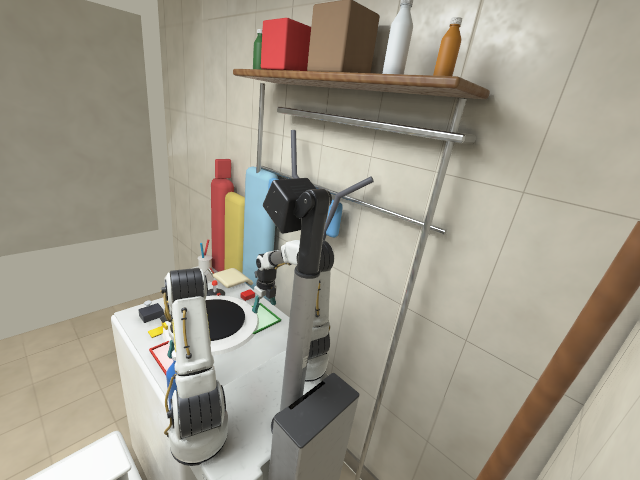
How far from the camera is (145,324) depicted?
1.425 meters

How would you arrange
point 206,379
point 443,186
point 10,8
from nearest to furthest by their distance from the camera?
point 206,379, point 443,186, point 10,8

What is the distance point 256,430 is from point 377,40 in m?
1.403

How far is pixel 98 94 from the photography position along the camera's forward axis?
3.605 metres

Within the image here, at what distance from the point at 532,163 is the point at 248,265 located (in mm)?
1616

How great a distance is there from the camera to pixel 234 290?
5.787ft

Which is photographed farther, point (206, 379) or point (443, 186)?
point (443, 186)

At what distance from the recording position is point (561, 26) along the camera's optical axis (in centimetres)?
85.7

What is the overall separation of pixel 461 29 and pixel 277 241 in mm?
1379

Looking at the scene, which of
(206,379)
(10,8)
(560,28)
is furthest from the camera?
(10,8)

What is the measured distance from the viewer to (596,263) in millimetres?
907

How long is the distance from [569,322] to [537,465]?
1.921 ft

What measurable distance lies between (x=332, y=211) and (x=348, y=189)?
133 millimetres

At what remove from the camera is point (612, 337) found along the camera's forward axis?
0.916 meters

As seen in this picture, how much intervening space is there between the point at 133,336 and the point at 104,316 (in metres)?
1.884

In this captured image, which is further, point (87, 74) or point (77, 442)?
point (87, 74)

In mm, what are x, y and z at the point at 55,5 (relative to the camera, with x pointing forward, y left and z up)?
(3118, 2654, 2353)

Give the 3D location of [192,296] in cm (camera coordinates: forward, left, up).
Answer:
(73.2, 30.0, -13.3)

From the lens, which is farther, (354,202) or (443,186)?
(354,202)

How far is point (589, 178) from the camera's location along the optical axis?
0.880 metres

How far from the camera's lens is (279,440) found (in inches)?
25.54

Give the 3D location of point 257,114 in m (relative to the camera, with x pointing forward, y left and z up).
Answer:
(1.841, 0.370, 0.744)

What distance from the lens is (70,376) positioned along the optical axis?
2215 mm
